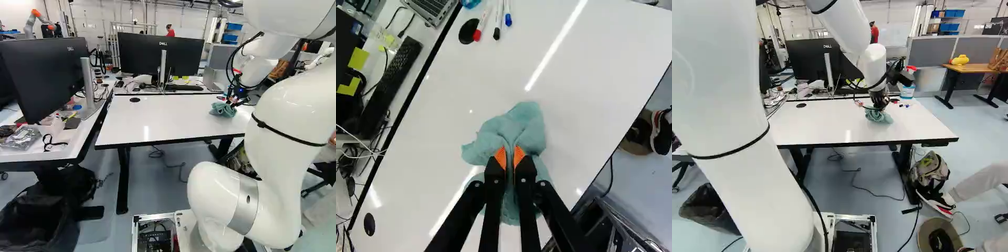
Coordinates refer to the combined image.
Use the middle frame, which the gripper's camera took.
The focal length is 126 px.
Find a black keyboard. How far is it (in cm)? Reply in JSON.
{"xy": [393, 73], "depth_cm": 47.3}
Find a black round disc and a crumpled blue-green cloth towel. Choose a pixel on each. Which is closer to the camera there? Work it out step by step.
Black round disc: pixel (468, 31), depth ≈ 39.8 cm
Crumpled blue-green cloth towel: pixel (520, 123), depth ≈ 20.5 cm
Depths: 20.5 < 39.8
Closer: crumpled blue-green cloth towel
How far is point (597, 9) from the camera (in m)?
0.273
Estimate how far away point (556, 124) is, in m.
0.277
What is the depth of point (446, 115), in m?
0.389
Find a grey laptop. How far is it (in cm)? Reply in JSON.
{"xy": [433, 7], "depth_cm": 44.2}
